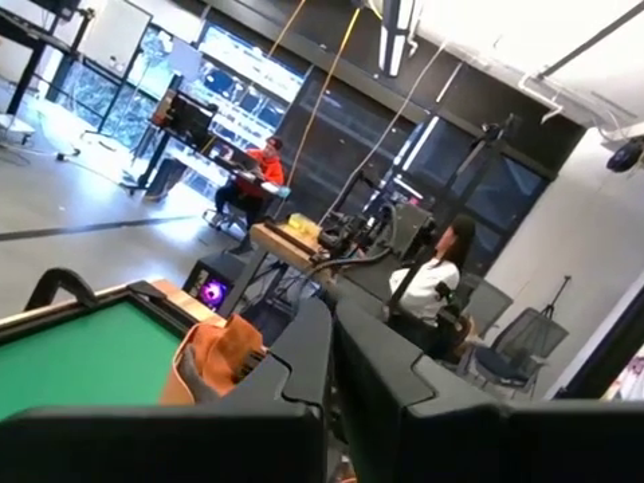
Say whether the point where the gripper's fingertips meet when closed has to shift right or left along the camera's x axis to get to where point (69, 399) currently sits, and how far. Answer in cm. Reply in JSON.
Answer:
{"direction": "left", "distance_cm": 31.9}

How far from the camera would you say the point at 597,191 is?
4.617 meters

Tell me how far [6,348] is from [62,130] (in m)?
4.942

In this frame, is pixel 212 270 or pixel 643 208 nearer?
pixel 212 270

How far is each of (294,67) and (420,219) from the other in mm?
4470

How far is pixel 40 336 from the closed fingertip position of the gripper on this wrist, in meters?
0.642

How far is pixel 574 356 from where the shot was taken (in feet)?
15.118

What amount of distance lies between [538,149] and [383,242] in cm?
478.3

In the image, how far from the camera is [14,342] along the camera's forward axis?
548 millimetres

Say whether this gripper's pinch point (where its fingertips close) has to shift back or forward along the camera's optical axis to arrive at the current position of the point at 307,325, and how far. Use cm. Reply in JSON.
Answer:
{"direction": "back", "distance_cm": 2.3}

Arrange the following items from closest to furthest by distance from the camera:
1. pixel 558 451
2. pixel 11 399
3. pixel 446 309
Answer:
pixel 558 451 < pixel 11 399 < pixel 446 309

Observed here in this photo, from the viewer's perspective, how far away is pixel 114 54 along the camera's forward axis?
4.411 metres

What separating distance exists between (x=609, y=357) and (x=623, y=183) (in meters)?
4.719

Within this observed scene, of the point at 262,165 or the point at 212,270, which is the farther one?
the point at 262,165

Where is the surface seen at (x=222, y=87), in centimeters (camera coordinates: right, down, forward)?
(-108.3, -165.1, 461.0)

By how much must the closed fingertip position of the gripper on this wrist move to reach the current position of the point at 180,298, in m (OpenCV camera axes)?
(-0.328, 0.111, 0.863)

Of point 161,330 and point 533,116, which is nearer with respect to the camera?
point 161,330

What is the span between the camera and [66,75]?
4545 mm

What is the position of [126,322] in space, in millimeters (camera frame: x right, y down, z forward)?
(-355, 147, 759)

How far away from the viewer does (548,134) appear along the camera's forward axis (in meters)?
4.716

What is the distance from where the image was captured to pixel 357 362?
79 mm

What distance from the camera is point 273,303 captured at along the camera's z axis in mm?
3602

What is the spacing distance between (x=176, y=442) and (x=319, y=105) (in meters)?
4.910

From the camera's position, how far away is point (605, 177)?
460.7 cm

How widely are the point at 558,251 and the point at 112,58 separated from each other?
5.090 m

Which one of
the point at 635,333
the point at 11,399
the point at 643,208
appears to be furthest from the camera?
the point at 643,208

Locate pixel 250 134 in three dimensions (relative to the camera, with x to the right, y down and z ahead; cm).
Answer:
(-78.7, -115.3, 467.0)
